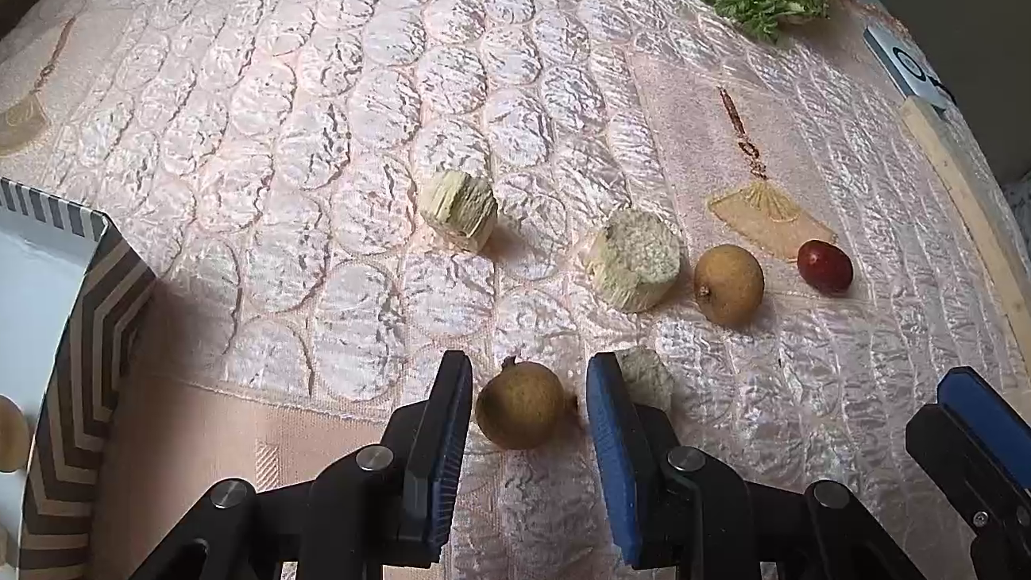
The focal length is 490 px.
Taking depth into account, the tan round fruit at (522, 401) and the brown round fruit at (729, 276) are 3.2 inches apart.
To grasp the tan round fruit at (522, 401), the gripper must open about 0.8 inches.
The camera is separated from the tan round fruit at (522, 401) by 4.8 inches.
The brown round fruit at (729, 276) lies at roughly 6.0 inches from the camera.
